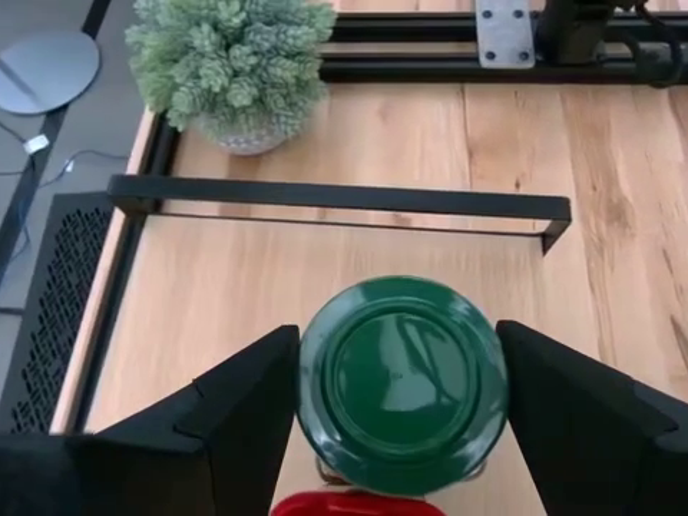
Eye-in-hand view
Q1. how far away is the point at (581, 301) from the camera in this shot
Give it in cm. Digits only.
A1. 35

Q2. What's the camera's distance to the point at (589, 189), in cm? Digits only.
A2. 39

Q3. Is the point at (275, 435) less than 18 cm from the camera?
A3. yep

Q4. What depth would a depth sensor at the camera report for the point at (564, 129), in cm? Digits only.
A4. 42

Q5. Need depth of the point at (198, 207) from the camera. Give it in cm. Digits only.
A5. 23

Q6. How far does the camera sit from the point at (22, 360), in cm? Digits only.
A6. 66

